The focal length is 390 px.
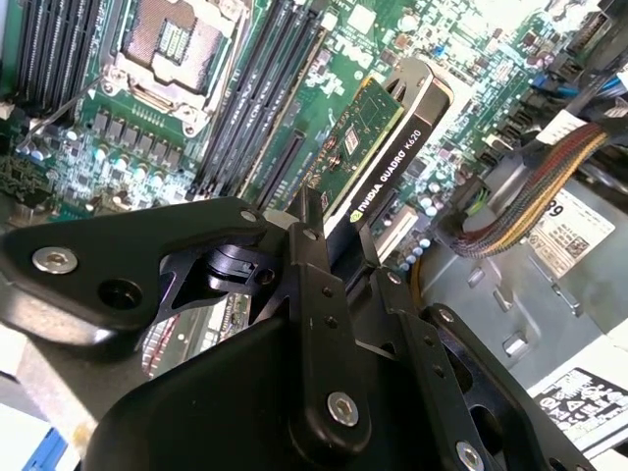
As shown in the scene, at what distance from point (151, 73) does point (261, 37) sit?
7.4cm

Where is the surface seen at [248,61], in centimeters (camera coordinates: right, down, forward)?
(-4.0, -10.9, 24.3)

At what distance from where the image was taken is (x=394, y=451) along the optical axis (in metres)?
0.068

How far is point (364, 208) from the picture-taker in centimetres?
12.9

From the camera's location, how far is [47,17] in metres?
0.229

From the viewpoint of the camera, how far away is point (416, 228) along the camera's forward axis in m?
0.304

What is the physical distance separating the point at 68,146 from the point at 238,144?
12.1 cm

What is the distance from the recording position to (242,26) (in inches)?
9.16

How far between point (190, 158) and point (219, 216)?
19.4 cm

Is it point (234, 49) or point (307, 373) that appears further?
point (234, 49)

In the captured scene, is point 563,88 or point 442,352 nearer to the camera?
point 442,352

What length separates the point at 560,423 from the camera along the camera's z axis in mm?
207

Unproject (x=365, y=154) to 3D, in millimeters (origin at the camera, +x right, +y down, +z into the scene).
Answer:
(17, -26, 125)

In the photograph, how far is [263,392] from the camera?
6.8cm

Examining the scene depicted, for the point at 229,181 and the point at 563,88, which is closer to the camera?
the point at 563,88

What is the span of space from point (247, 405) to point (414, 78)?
0.108 meters

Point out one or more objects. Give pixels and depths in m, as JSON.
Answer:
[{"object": "gpu", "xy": [378, 162], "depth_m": 0.123}]

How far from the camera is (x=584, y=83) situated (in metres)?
0.224
